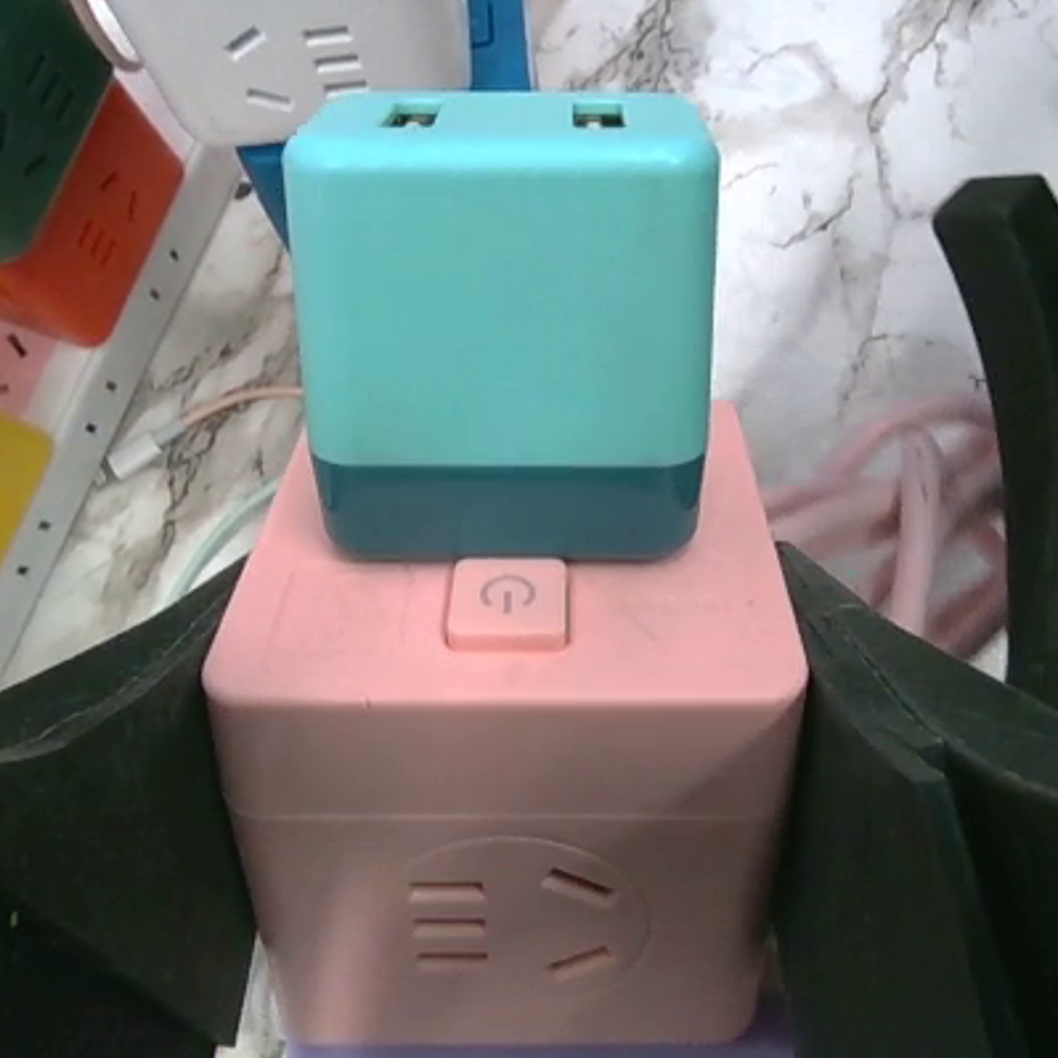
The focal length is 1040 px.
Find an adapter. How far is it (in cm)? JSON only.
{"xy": [505, 250], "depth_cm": 9.2}
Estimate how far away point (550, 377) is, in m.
0.098
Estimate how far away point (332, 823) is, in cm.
10.3
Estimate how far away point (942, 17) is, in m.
0.334
